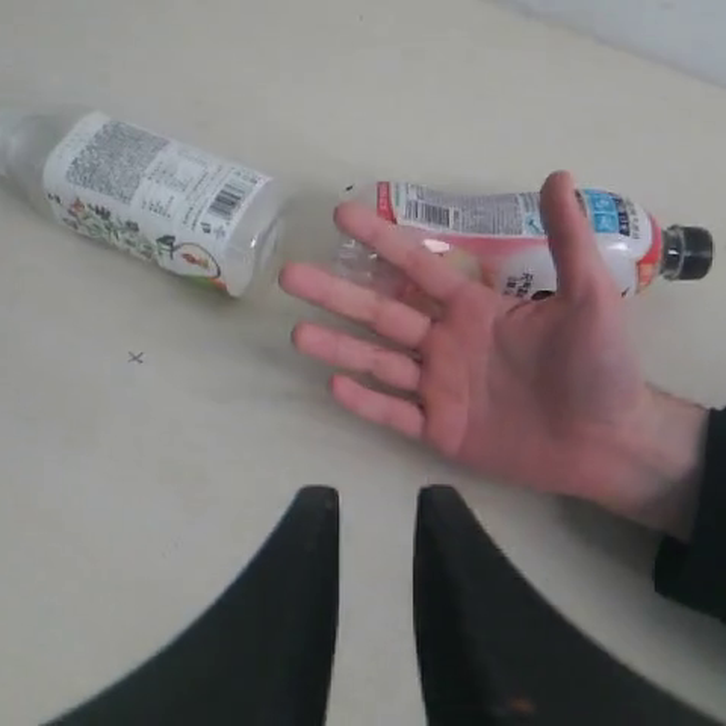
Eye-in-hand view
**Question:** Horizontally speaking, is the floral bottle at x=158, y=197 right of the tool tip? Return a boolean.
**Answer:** False

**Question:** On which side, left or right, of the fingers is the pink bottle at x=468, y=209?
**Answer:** right

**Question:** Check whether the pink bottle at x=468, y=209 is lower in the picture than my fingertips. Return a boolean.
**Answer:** False

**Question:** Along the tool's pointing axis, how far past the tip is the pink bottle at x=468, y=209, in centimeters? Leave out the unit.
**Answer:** 29.8

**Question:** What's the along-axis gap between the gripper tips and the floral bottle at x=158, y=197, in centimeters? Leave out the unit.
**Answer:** 29.1

